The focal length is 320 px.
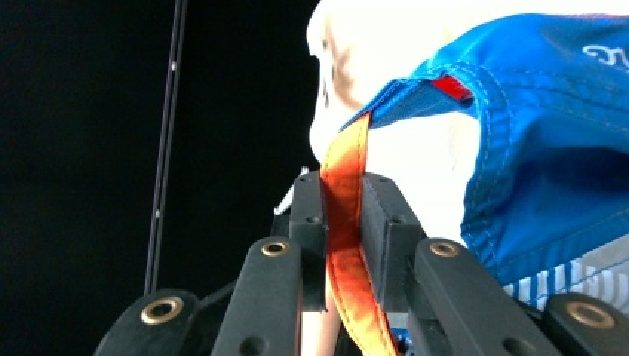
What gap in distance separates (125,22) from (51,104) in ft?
1.234

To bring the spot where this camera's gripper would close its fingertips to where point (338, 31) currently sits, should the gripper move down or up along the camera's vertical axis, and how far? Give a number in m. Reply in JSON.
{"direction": "up", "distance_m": 0.137}

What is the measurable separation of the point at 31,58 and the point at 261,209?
0.928m

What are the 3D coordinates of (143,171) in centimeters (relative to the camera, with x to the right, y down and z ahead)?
(-62.9, -2.3, 118.2)

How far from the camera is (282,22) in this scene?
140.6 centimetres

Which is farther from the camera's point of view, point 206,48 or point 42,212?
point 206,48

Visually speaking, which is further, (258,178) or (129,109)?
(258,178)

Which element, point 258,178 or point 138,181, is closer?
point 138,181

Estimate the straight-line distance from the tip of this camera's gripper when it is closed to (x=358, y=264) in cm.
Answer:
2.9

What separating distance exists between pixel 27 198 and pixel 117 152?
30.6cm

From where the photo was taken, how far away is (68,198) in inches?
43.31

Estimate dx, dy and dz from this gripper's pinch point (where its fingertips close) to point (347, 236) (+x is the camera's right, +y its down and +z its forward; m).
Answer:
(0.004, 0.017, 0.014)

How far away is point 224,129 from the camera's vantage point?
4.248 ft

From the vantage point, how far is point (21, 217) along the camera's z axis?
105.6 cm

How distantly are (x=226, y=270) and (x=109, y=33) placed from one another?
972 mm

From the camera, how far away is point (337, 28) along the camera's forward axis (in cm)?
28.6

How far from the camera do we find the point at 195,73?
1243 mm

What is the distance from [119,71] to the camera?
114.0 cm

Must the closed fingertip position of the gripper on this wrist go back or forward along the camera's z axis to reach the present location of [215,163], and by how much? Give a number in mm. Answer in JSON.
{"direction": "forward", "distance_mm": 1170}

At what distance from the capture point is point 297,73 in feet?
4.722

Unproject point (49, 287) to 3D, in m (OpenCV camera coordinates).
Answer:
(-0.898, 0.372, 1.088)

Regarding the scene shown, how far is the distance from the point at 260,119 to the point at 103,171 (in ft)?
2.000

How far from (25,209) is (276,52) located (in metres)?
1.074

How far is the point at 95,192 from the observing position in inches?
44.43

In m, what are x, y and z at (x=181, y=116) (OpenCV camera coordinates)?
(-0.504, -0.233, 1.227)
